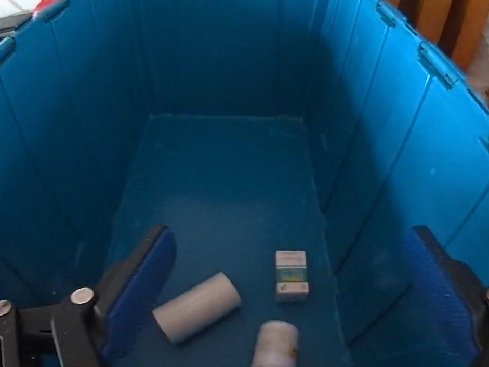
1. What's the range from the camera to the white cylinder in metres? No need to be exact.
0.25 meters.
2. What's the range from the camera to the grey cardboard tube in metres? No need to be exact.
0.30 meters.
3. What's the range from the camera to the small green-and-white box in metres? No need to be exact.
0.35 meters.
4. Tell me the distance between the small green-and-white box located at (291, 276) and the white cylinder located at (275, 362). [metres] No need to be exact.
0.11 meters.
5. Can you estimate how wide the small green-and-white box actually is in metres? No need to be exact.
0.04 meters.
